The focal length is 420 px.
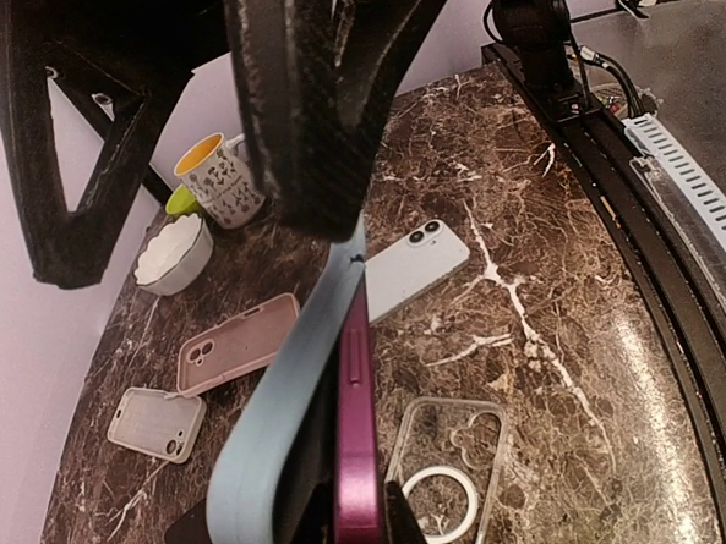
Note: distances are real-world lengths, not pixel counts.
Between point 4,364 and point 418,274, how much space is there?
0.578 meters

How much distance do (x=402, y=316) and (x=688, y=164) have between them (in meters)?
0.323

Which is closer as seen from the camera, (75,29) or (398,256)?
(75,29)

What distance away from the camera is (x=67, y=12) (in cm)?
7.5

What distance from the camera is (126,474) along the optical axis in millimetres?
377

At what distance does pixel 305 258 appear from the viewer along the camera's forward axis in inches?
18.78

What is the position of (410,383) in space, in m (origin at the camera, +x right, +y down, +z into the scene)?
(0.038, 0.087, 0.320)

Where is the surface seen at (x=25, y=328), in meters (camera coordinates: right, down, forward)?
(-0.508, 0.084, 0.486)

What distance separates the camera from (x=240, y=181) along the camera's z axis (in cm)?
55.0

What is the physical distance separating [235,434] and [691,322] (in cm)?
31.4

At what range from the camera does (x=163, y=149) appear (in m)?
0.804

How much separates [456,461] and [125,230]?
756 millimetres

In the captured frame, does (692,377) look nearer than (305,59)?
No

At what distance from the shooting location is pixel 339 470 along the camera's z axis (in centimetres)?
6.4

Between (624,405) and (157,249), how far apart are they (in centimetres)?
61.8

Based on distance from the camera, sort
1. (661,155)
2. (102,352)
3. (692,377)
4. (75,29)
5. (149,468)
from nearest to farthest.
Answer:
(75,29)
(692,377)
(661,155)
(149,468)
(102,352)

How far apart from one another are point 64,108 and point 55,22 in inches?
32.19

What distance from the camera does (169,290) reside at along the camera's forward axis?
0.547m

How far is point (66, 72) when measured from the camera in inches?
3.31

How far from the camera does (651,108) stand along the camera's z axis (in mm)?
383

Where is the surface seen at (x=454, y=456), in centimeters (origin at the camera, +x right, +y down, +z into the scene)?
(6.4, 12.7, 26.7)

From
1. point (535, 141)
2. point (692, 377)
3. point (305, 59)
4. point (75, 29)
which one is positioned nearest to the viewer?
point (305, 59)
